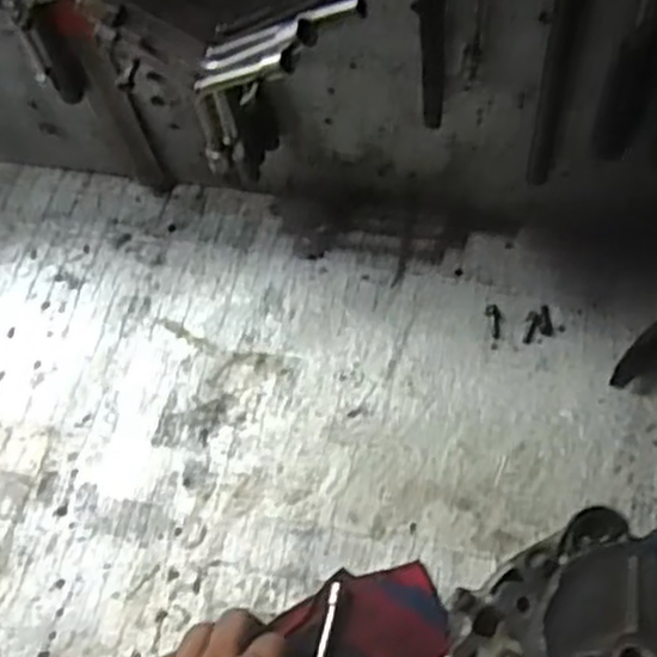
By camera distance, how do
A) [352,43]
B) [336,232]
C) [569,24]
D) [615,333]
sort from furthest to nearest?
[336,232], [615,333], [352,43], [569,24]

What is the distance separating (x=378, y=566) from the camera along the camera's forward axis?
63.5 centimetres

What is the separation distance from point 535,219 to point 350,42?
0.242 metres

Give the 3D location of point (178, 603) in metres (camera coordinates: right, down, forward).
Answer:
(-0.108, 0.200, 0.641)

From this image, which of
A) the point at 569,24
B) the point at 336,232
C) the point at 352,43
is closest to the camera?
the point at 569,24

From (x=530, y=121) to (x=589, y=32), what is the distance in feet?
0.335

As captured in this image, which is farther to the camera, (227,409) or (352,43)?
(227,409)

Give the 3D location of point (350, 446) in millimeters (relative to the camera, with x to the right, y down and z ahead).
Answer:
(18, 93, 686)

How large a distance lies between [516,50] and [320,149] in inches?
8.33

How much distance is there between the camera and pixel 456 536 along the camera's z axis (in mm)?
639

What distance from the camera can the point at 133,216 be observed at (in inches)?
32.98

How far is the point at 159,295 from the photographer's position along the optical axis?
78.5 centimetres

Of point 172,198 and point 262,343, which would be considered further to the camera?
point 172,198

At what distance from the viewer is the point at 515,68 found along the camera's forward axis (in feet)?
2.003

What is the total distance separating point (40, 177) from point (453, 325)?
1.452ft

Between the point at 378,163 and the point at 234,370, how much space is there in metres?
0.215

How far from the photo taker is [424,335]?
0.727m

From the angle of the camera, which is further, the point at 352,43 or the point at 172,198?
the point at 172,198

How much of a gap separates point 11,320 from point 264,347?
0.234 m

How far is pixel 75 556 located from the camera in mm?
671

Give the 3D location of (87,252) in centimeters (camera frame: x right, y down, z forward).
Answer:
(-22.2, -7.1, 82.2)

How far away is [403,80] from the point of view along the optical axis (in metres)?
0.649

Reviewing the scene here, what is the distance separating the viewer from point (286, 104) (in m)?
0.713
